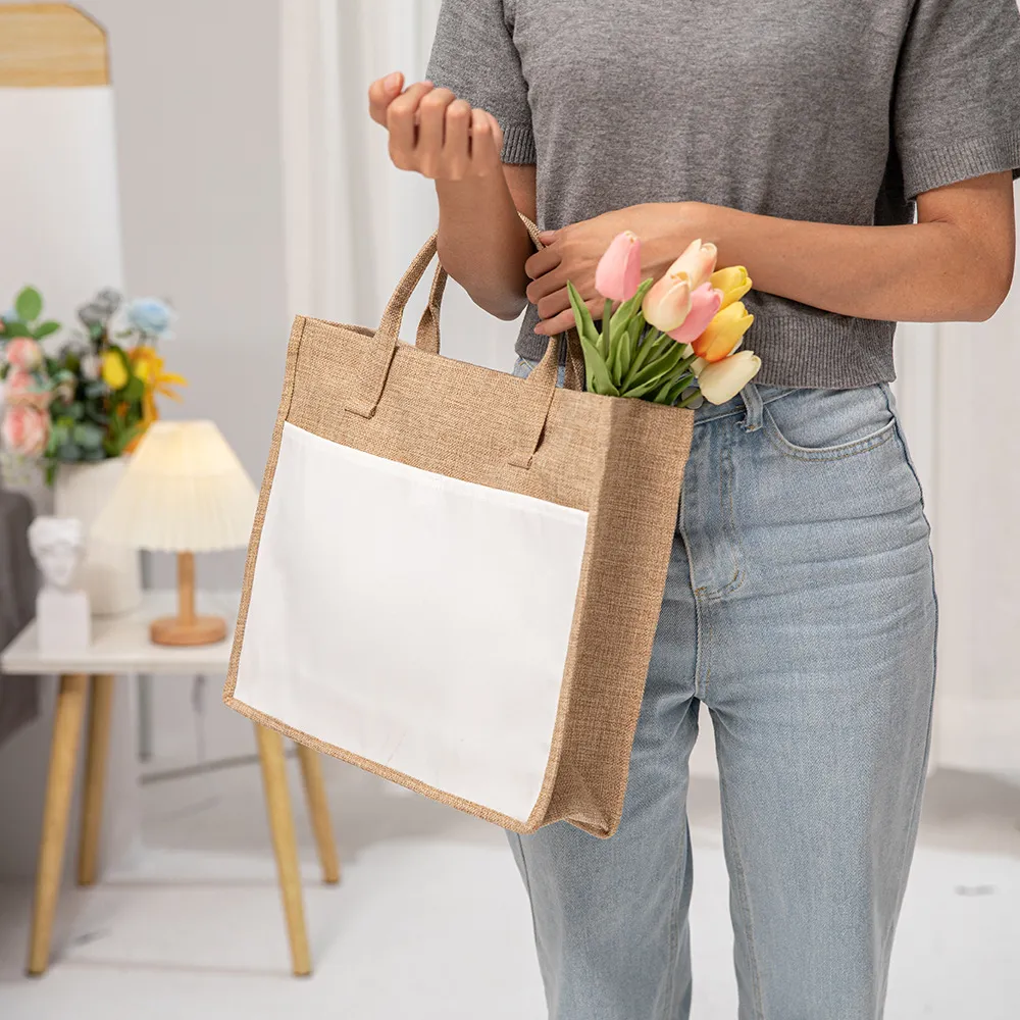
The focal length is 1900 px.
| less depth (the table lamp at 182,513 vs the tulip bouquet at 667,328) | The tulip bouquet. |
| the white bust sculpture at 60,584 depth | 2.6m. |
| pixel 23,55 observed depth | 2.8m. |
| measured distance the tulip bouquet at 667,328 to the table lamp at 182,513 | 1.3m. |
